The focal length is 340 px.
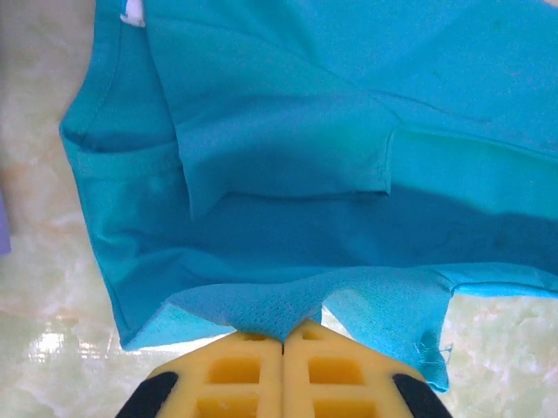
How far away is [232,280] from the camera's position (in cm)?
21.5

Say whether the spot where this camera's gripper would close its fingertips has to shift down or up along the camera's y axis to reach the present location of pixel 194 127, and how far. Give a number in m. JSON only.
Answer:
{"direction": "up", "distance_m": 0.077}

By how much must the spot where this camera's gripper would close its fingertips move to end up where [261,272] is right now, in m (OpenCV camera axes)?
(-0.013, 0.011, 0.126)

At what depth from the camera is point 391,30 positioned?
0.767 feet

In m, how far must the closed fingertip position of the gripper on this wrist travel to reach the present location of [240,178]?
0.13

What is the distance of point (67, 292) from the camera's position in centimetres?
19.7

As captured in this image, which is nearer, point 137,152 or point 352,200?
point 137,152

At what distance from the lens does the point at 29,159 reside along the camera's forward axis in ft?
0.60

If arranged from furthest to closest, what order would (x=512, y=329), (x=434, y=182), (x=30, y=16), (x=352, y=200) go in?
1. (x=512, y=329)
2. (x=434, y=182)
3. (x=352, y=200)
4. (x=30, y=16)

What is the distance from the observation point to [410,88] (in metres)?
0.24

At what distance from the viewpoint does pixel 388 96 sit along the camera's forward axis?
0.23 meters

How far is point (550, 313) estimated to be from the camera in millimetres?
329

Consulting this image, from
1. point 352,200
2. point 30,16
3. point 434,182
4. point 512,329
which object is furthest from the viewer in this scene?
point 512,329

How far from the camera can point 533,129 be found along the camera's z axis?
0.28m

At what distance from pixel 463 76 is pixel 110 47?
24.3 centimetres

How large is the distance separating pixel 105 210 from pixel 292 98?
129 millimetres

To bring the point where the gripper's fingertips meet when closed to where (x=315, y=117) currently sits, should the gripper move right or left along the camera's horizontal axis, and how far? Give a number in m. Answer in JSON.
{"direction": "right", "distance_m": 0.022}

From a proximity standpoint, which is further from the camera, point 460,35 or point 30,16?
point 460,35

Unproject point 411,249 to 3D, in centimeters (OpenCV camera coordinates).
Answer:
(10.3, 3.2, 26.6)

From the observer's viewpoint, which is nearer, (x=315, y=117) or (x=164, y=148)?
(x=164, y=148)

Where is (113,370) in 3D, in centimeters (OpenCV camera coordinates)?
(-10.3, 10.1, 21.1)

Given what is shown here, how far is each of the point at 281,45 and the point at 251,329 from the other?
18.4cm

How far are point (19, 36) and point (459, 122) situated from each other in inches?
11.14

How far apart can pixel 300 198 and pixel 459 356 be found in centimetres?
21.1

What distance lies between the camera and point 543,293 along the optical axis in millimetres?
219

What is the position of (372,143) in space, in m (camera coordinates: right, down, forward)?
(0.064, -0.045, 0.234)

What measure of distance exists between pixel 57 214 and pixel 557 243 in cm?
40.2
